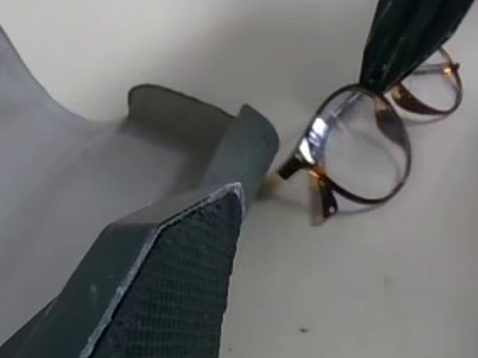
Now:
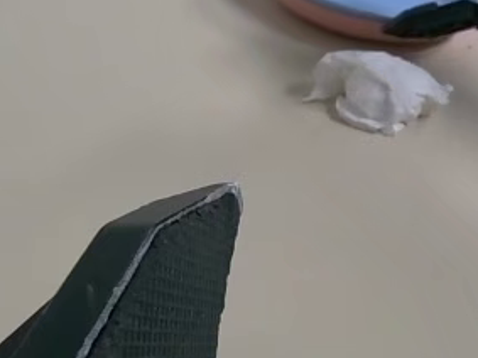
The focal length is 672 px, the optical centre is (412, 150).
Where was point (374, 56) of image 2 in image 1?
out of view
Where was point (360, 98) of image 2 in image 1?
out of view
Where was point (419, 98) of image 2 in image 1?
out of view
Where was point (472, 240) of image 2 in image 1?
out of view
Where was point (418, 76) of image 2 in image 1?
out of view
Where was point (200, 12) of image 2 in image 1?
out of view
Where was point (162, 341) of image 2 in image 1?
on the gripper
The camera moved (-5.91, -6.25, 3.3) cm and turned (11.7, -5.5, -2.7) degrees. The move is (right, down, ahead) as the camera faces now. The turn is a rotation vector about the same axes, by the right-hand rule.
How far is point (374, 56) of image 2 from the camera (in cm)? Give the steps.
Match in image 1: out of view, so can't triangulate
Depth by eye ≈ 41.8 cm
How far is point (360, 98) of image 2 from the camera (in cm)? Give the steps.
Match in image 1: out of view, so can't triangulate
Depth by eye ≈ 41.1 cm
